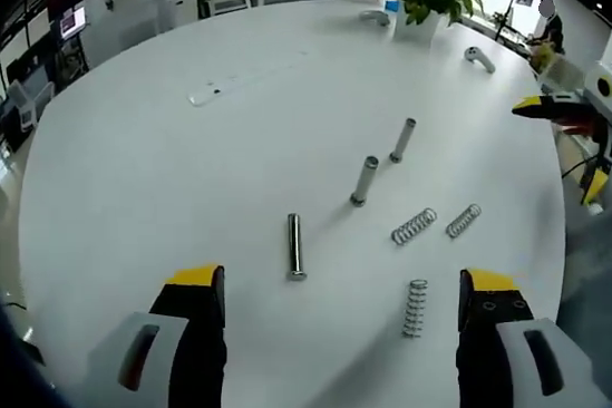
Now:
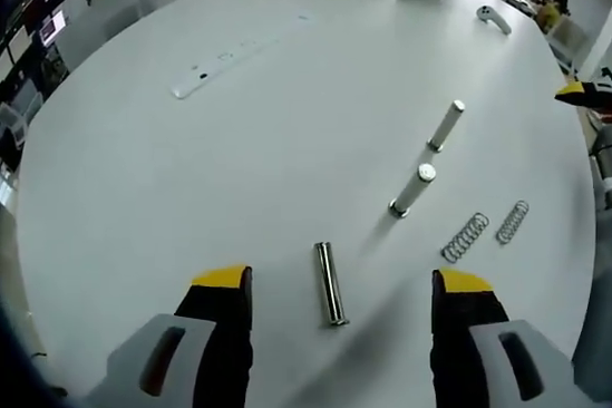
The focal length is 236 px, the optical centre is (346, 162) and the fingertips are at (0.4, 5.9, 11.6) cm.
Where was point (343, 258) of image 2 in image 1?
[307, 229]
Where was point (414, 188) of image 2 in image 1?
[364, 176]
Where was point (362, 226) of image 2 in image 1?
[325, 209]
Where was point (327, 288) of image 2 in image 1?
[293, 246]
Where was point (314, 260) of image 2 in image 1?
[286, 225]
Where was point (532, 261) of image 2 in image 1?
[483, 256]
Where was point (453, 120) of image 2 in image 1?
[408, 133]
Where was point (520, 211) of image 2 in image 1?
[472, 212]
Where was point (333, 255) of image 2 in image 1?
[300, 224]
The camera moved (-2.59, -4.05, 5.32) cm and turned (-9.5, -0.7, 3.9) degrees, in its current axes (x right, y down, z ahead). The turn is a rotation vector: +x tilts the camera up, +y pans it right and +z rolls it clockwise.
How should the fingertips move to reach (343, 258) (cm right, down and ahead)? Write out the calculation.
Match in image 1: (307, 229)
Lens distortion: small
Without the rotation = (307, 229) rotated by (9.5, 0.7, -3.9) degrees = (314, 190)
Disparity in y = 190 - 258 = -68 px
Pixels from centre = 190 - 162 = 28 px
Depth = (focal length * move down - pixels from centre * move ahead) / disparity = (236 * (-4.05) - 28 * 5.32) / (-68) = (-955.8 - 148.96) / (-68) = -1104.76 / (-68) = 16.2 cm
Right of the camera ≈ -0.2 cm
Down from the camera ≈ 7.0 cm
From the fingertips = (right, down, depth) - fingertips = (-0.2, 7.0, 16.2) - (0.4, 5.9, 11.6) = (-0.6, 1.1, 4.6) cm
Between the fingers? no
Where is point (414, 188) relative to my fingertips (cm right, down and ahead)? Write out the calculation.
Match in image 1: (364, 176)
Lens distortion: small
Without the rotation = (364, 176) rotated by (9.5, 0.7, -3.9) degrees = (367, 135)
Disparity in y = 135 - 188 = -53 px
Pixels from centre = 135 - 162 = -27 px
Depth = (focal length * move down - pixels from centre * move ahead) / disparity = (236 * (-4.05) - (-27) * 5.32) / (-53) = (-955.8 - (-143.64)) / (-53) = -812.16 / (-53) = 15.3 cm
Right of the camera = (x - centre x) * depth / focal length = (414 - 346) * 15.3 / 236 = 4.4 cm
Down from the camera = (y - centre y) * depth / focal length = (188 - 162) * 15.3 / 236 = 1.7 cm
From the fingertips = (right, down, depth) - fingertips = (4.4, 1.7, 15.3) - (0.4, 5.9, 11.6) = (4.0, -4.2, 3.7) cm
Between the fingers? no
